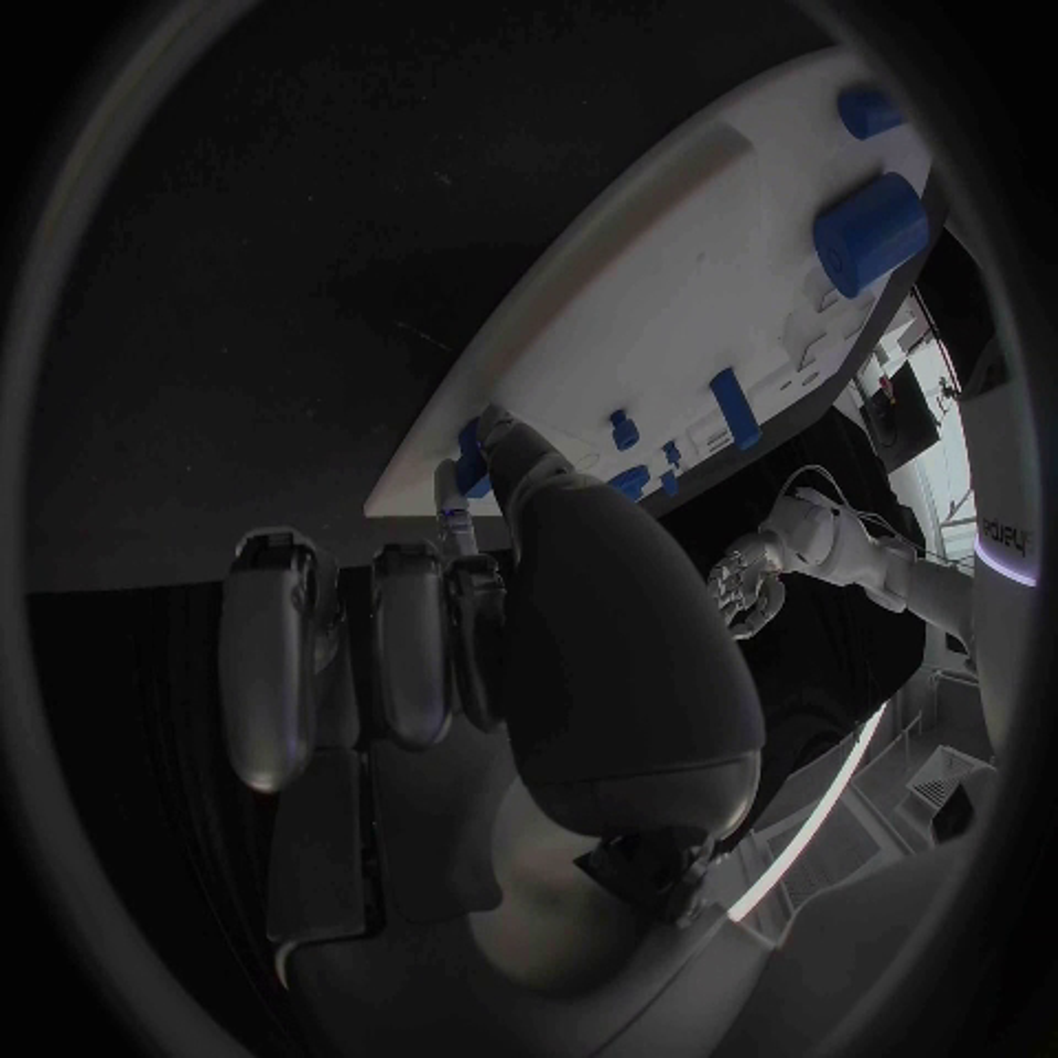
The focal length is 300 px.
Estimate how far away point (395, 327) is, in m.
0.09
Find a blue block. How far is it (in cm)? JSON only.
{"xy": [726, 386], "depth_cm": 13.8}
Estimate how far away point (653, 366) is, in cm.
12.1
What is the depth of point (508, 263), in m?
0.08
